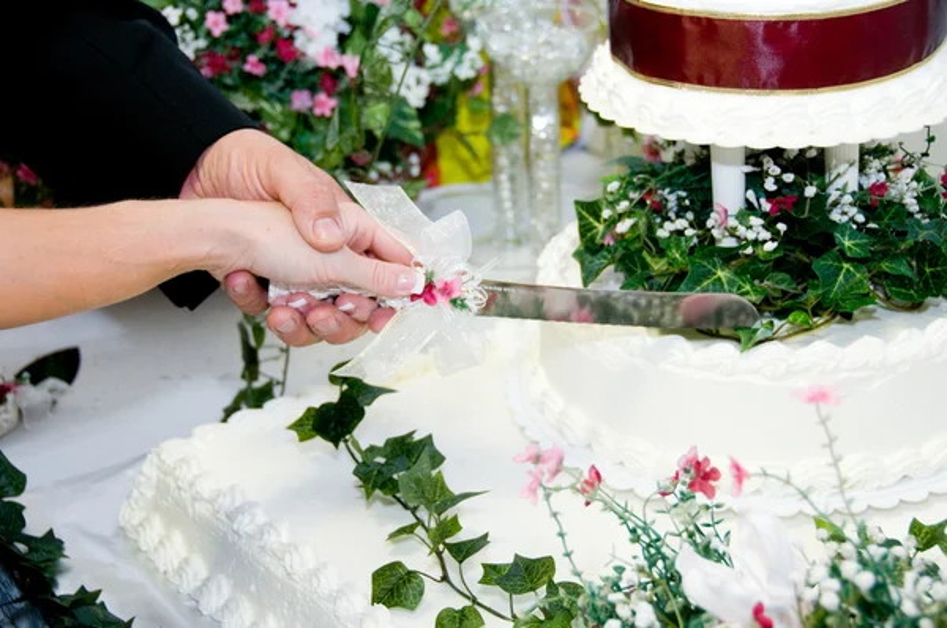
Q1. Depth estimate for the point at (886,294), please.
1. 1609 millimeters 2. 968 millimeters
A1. 1

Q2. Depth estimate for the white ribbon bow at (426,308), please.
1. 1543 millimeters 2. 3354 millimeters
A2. 1

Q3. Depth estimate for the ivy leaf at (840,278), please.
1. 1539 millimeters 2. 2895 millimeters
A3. 1

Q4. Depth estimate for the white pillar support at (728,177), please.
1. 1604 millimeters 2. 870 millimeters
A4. 1

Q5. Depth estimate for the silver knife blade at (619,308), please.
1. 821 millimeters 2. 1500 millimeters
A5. 2

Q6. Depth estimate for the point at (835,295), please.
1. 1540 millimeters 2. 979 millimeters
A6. 1

